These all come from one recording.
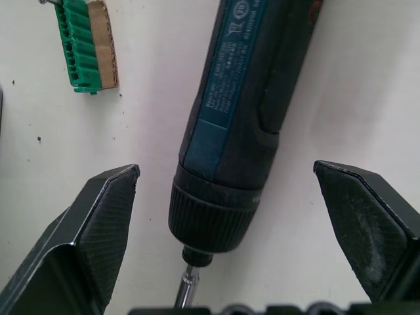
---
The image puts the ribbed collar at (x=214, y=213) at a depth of 10.5 cm.
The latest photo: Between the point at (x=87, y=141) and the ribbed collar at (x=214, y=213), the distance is 10.4 cm.
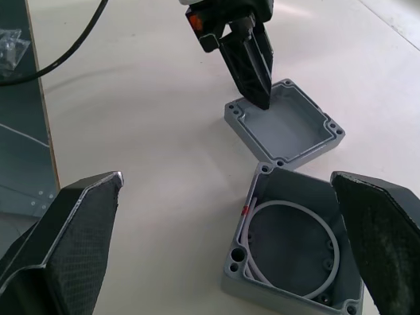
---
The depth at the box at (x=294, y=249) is 20.6 cm.
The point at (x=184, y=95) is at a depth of 29.6 cm.
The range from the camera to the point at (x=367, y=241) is 8.1 cm.
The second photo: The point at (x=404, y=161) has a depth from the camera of 25.8 cm.
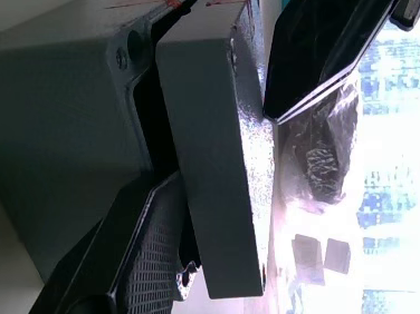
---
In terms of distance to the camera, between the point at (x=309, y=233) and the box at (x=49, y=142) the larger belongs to the point at (x=309, y=233).
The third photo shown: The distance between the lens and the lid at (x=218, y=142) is 9.3 cm.
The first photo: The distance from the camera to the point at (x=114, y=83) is 14.2 cm.
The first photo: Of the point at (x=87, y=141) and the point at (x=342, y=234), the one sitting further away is the point at (x=87, y=141).
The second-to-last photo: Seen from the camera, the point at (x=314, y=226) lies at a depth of 21.3 cm.
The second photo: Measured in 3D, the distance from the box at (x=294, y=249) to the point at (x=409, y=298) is 14.5 cm.
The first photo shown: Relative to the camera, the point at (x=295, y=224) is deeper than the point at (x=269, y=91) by 2.7 cm.
